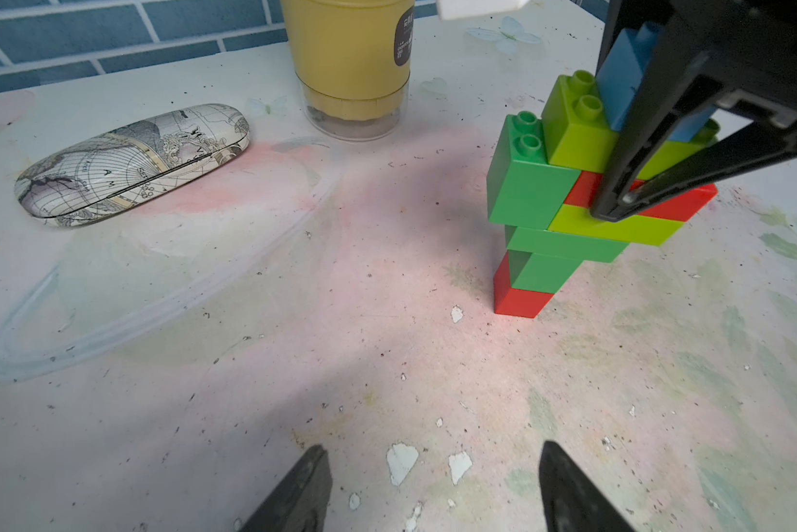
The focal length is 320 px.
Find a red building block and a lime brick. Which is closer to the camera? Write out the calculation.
Red building block: pixel (515, 303), depth ~ 23.9 cm
Lime brick: pixel (638, 230), depth ~ 14.9 cm
Depths: 14.9 < 23.9
Closer to the camera: lime brick
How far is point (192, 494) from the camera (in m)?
0.176
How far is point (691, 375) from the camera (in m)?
0.248
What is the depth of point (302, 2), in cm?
23.6
